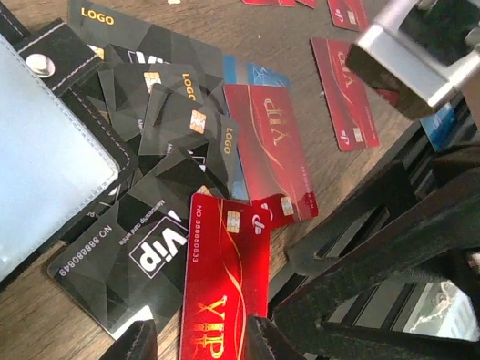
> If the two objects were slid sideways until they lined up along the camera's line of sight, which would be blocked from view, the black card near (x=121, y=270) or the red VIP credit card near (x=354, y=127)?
the red VIP credit card
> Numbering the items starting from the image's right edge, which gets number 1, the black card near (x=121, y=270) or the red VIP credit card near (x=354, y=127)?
the red VIP credit card
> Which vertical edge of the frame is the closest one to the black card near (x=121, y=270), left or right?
left
